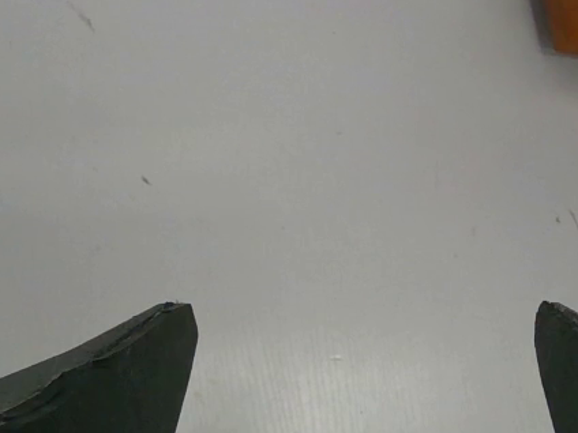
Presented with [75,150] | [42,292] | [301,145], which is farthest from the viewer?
[301,145]

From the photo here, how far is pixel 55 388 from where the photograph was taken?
0.093 metres

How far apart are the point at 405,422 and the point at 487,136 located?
0.743ft

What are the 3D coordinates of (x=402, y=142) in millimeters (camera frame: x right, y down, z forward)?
(85, -54, 431)

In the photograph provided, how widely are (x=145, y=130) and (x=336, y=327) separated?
6.90 inches

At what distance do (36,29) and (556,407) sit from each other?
15.29 inches

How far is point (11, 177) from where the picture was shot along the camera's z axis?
368 millimetres

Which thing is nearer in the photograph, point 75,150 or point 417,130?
point 75,150

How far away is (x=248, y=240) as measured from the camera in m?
0.384

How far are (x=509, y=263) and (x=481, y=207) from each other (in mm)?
46

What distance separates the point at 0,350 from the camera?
33.8 cm

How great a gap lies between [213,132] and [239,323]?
5.02 inches

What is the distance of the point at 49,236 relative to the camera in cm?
36.2

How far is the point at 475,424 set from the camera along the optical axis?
374mm

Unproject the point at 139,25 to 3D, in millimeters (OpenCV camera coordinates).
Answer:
(-98, -128, 418)

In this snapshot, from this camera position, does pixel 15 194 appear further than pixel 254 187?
No

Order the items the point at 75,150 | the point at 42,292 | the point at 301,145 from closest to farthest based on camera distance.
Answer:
the point at 42,292 → the point at 75,150 → the point at 301,145

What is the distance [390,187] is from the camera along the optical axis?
417 millimetres

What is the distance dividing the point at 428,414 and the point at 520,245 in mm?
145

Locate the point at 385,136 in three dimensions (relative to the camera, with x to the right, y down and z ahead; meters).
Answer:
(0.071, -0.058, 0.429)

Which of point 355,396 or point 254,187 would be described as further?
point 254,187

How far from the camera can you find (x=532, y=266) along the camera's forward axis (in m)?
0.421

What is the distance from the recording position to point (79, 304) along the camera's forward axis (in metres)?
0.353
